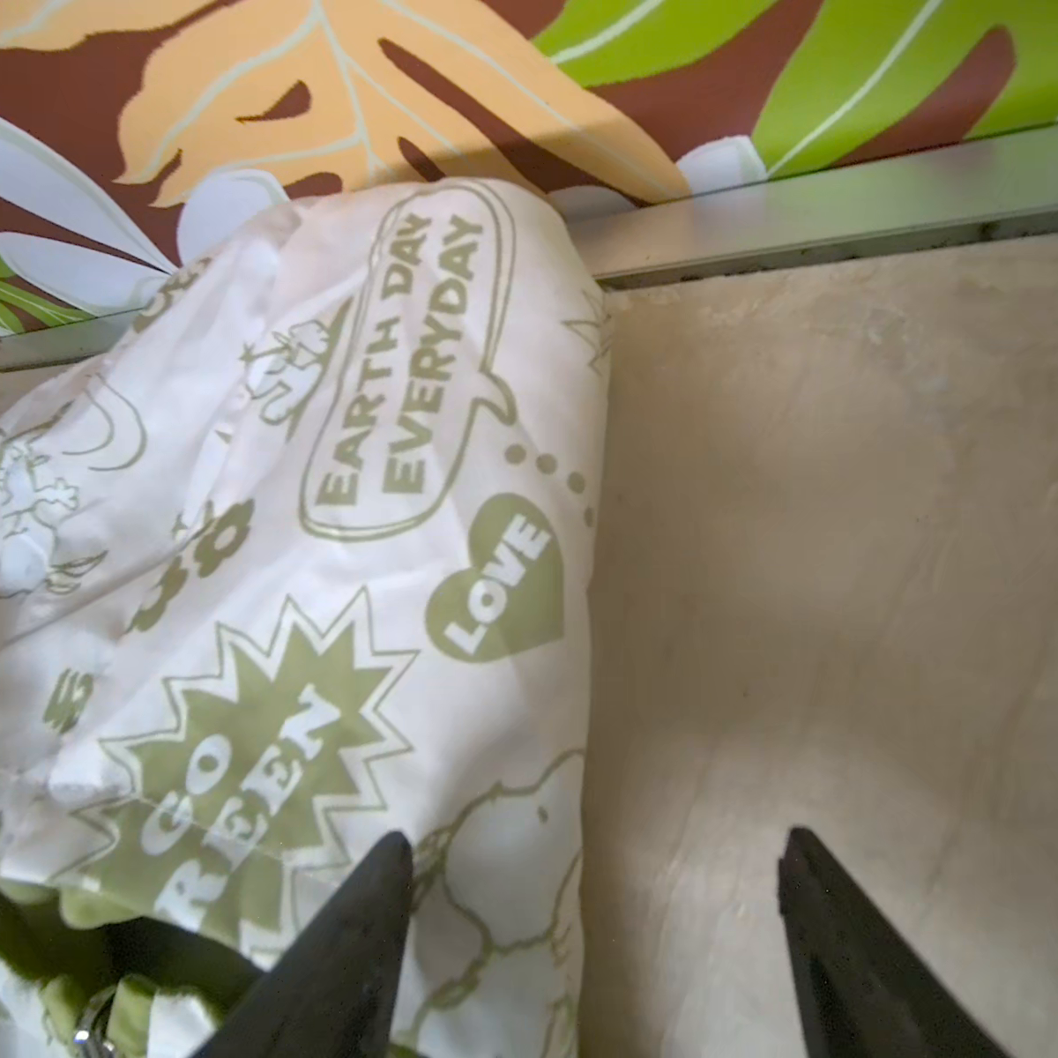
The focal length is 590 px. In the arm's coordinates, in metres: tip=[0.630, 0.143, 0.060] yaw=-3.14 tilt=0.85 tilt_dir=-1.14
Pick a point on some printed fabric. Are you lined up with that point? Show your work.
Printed fabric: pixel (335, 513)
Going straight down, the gripper lands at: (671, 827)
Error right in the picture ≈ -0.047 m
Error up in the picture ≈ 0.056 m
Picture right, in the arm's axes = (cos(yaw), sin(yaw)) = (cos(-3.14), sin(-3.14)) = (-1.000, -0.002)
Picture up, in the arm's axes = (-sin(yaw), cos(yaw)) = (0.002, -1.000)
Move = error right · picture right + error up · picture up = -0.047 · (-1.000, -0.002) + 0.056 · (0.002, -1.000) = (0.047, -0.056) m
New position = tip + move = (0.630, 0.143) + (0.047, -0.056) = (0.677, 0.087) m
Length of the move = √(0.047² + (-0.056)²) = 0.073 m
Lined up (within 0.02 m)? 0.073 ≥ 0.02, so no
